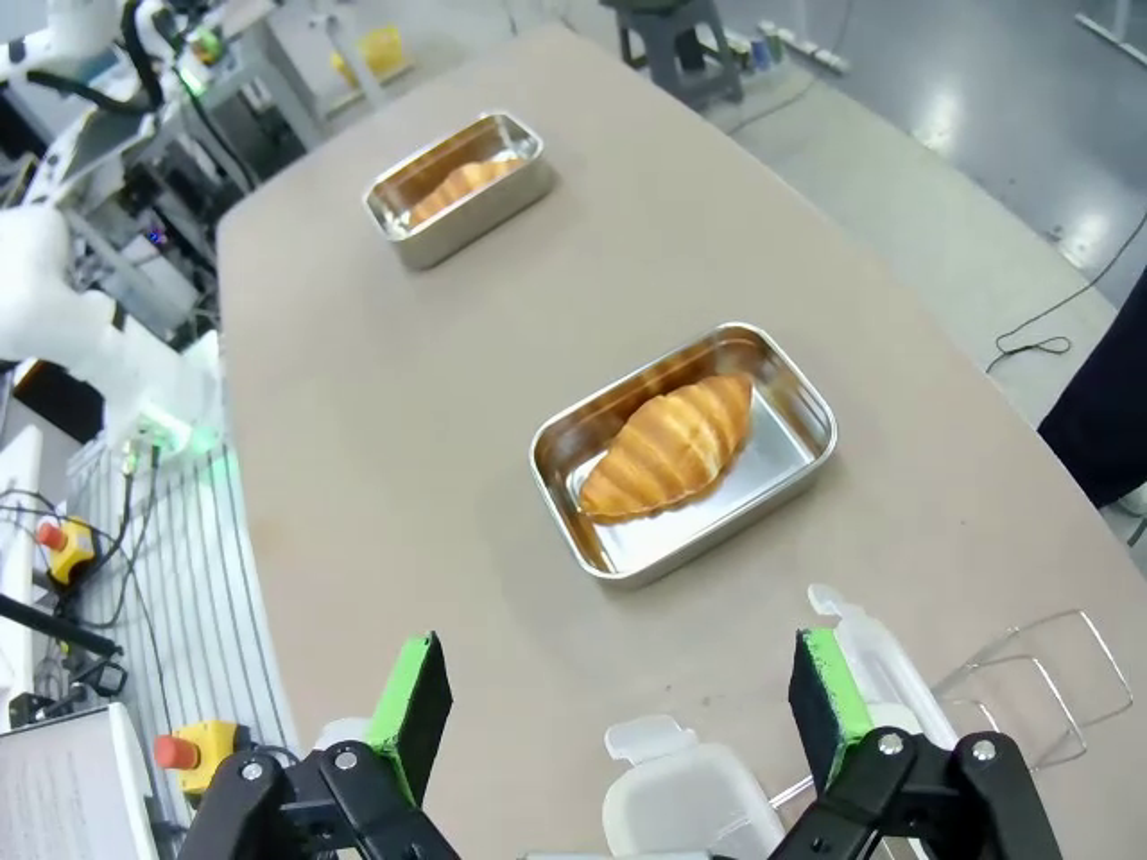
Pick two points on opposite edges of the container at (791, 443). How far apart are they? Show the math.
Real span ≈ 12.5 cm
Edges: (638, 370), (730, 532)
Apparent span = √((730 − 638)² + (532 − 370)²) = 186 px
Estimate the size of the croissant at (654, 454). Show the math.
Real span ≈ 12.8 cm
Edges: (581, 487), (750, 413)
Apparent span = √((750 − 581)² + (487 − 413)²) = 184 px
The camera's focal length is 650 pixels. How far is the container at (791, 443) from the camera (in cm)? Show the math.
Depth = focal length × real span ÷ apparent span = 650 × 12.5 ÷ 186 = 43.7 cm
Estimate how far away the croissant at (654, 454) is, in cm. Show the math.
Depth = focal length × real span ÷ apparent span = 650 × 12.8 ÷ 184 = 45.2 cm
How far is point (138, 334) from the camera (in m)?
0.735
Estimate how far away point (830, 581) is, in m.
0.390
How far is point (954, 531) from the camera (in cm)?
37.8
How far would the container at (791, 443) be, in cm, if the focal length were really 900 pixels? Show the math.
Depth = focal length × real span ÷ apparent span = 900 × 12.5 ÷ 186 = 60.5 cm
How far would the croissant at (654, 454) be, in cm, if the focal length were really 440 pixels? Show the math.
Depth = focal length × real span ÷ apparent span = 440 × 12.8 ÷ 184 = 30.6 cm
